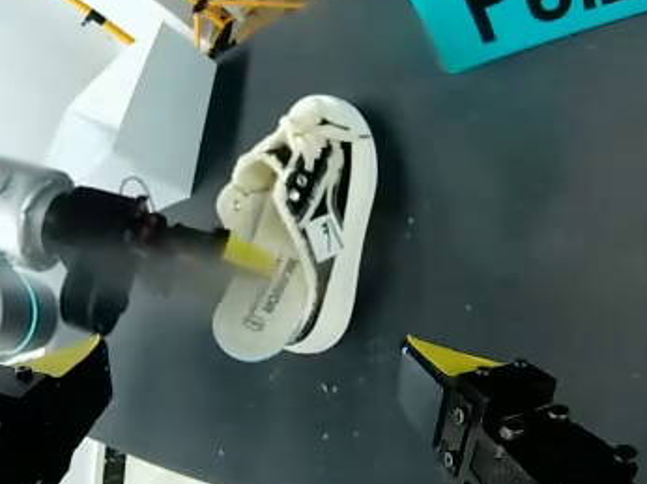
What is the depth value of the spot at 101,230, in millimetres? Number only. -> 266
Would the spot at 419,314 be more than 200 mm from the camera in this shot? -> Yes.
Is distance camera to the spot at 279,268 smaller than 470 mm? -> Yes.
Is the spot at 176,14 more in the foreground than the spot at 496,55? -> No.
